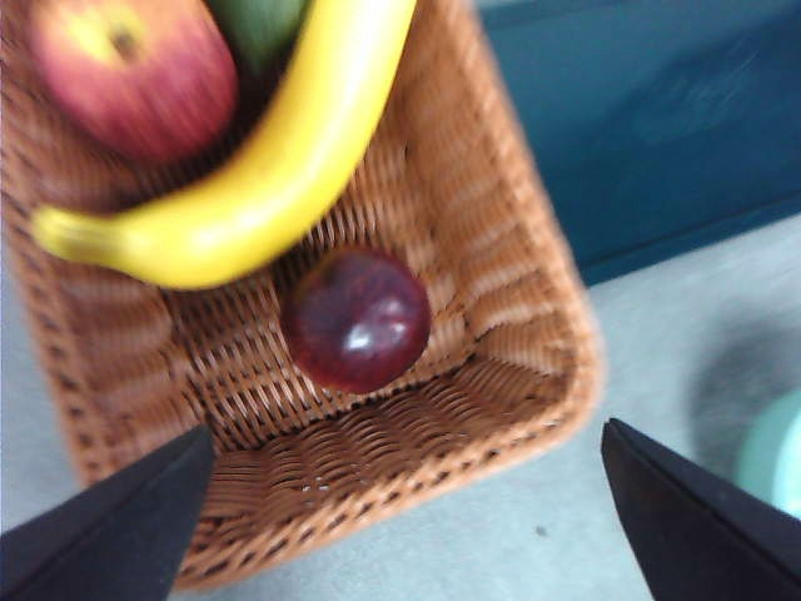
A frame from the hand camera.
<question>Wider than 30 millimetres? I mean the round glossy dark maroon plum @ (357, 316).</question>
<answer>yes</answer>
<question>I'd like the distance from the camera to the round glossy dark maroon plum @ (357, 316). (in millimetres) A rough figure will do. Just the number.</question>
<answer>207</answer>
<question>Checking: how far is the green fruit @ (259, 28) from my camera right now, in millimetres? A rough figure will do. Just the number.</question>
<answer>232</answer>
